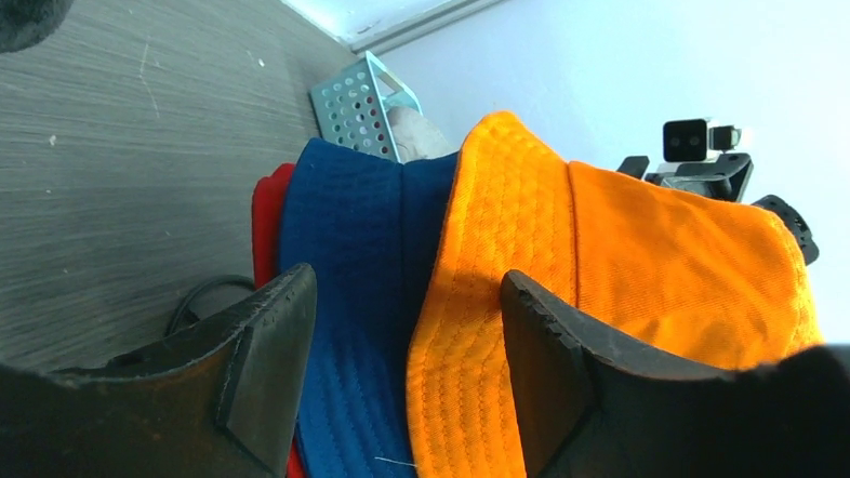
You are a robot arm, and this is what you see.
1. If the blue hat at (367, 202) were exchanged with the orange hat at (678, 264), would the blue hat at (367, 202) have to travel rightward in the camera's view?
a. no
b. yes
b
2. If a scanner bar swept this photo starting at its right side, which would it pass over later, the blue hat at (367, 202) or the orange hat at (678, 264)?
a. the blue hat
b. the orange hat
a
